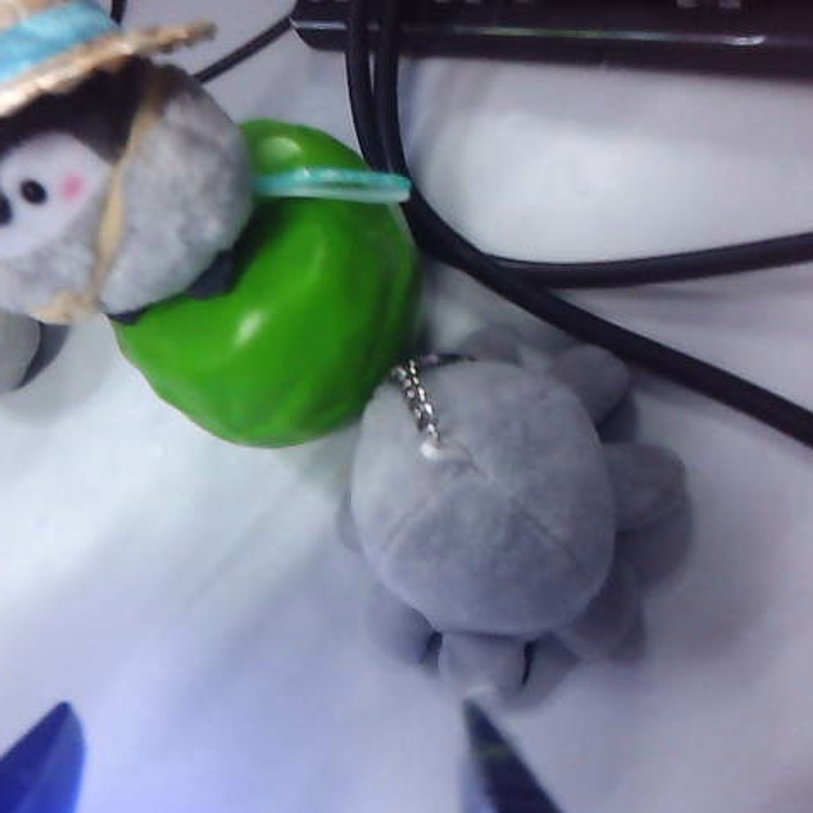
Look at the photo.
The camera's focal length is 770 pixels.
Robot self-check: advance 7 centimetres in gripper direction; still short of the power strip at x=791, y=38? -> Yes
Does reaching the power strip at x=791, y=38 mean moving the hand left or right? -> Right
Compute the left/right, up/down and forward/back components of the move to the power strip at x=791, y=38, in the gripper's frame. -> Right by 11.5 centimetres, up by 6.0 centimetres and forward by 14.7 centimetres
